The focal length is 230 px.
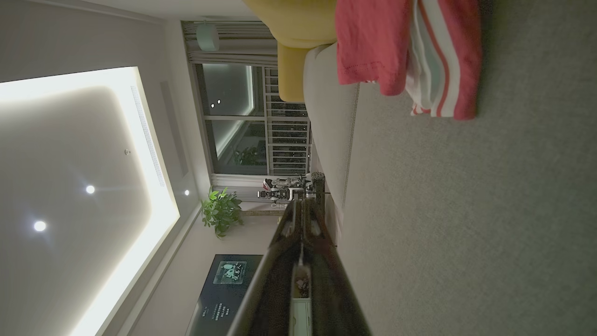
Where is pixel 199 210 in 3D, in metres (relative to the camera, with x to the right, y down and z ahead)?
(-1.865, 0.442, 4.304)

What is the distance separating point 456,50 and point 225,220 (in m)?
4.048

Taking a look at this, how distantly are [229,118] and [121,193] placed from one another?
87.07 inches

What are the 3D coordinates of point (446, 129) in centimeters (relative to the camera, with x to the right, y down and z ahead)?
(11.4, -4.4, 17.5)

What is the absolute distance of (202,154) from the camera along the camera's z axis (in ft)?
13.745

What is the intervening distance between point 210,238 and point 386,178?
3.860m

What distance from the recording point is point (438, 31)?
0.463 feet

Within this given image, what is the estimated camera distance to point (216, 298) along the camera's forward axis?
2.786m

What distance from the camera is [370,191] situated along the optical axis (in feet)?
1.074

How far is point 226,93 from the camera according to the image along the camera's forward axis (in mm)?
3979

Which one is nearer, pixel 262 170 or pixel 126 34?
pixel 126 34

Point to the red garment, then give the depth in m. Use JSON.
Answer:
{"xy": [373, 42], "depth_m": 0.204}

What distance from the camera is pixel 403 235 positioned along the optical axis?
0.788 feet

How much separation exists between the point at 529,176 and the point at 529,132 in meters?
0.023

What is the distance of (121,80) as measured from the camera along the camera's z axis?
252.1cm

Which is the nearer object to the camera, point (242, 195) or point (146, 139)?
point (146, 139)

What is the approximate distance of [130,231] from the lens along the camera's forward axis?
8.925ft

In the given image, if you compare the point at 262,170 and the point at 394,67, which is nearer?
the point at 394,67
